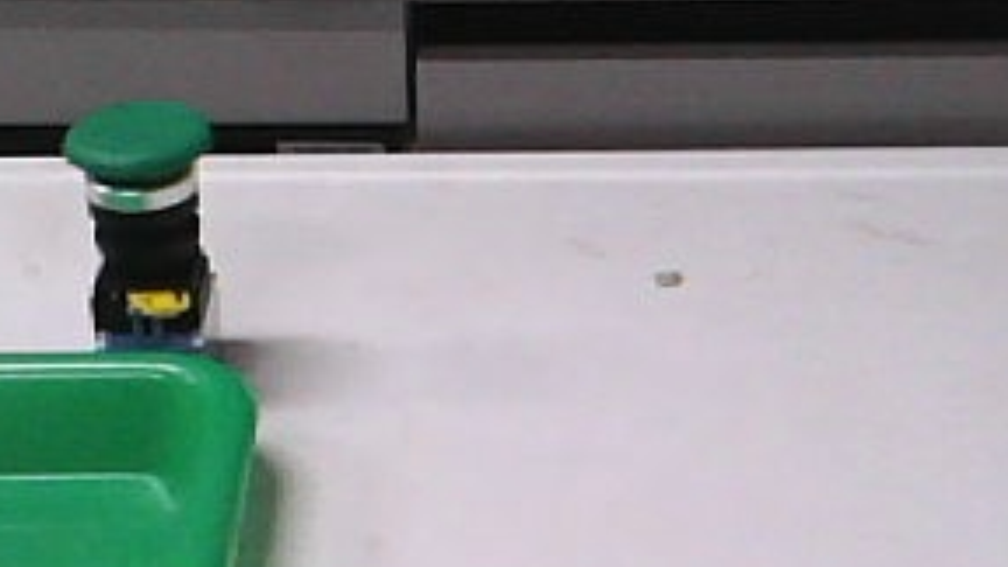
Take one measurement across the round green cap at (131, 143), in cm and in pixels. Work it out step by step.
Actual span ~ 3.7 cm
Endpoints: (64, 143), (208, 143)
Span in the image = 208 - 64 = 144 px
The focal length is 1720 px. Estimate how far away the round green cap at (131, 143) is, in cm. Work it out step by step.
Distance from the camera = focal length * actual span / span in the image = 1720 * 3.7 / 144 = 44.2 cm
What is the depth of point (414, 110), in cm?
61.2
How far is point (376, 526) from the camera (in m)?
0.42
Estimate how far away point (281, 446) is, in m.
0.45
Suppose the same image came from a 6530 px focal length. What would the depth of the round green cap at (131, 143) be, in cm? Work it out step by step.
Distance from the camera = focal length * actual span / span in the image = 6530 * 3.7 / 144 = 167.8 cm
